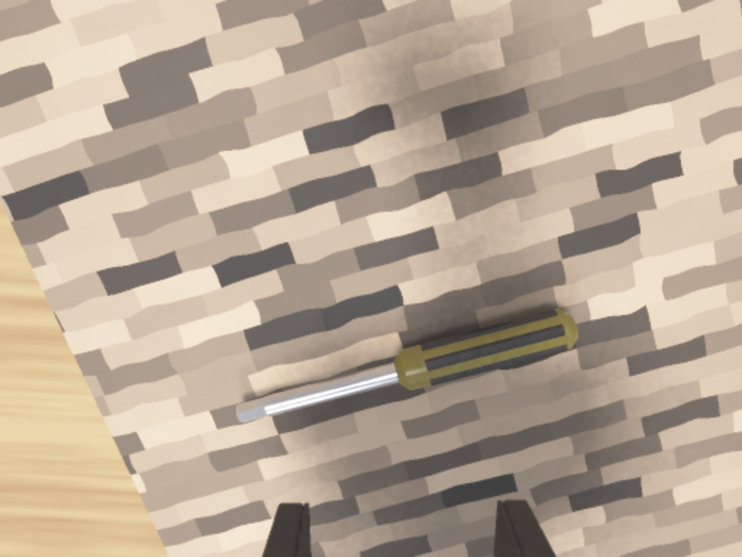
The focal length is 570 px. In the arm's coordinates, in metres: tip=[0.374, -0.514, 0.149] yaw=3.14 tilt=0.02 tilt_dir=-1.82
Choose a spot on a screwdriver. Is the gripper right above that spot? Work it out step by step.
Screwdriver: pixel (435, 361)
Going straight down, the gripper lands at: (388, 408)
Gap right in the picture ≈ 0.015 m
Gap up in the picture ≈ 0.023 m
Picture right, in the arm's axes = (cos(yaw), sin(yaw)) = (cos(3.14), sin(3.14)) = (-1.000, 0.002)
Picture up, in the arm's axes = (-sin(yaw), cos(yaw)) = (-0.002, -1.000)
Move = gap right · picture right + gap up · picture up = 0.015 · (-1.000, 0.002) + 0.023 · (-0.002, -1.000) = (-0.015, -0.023) m
Target = tip + move = (0.374, -0.514) + (-0.015, -0.023) = (0.359, -0.537) m
Distance to move = √((-0.015)² + (-0.023)²) = 0.027 m
Lined up (within 0.02 m)? 0.027 ≥ 0.02, so no
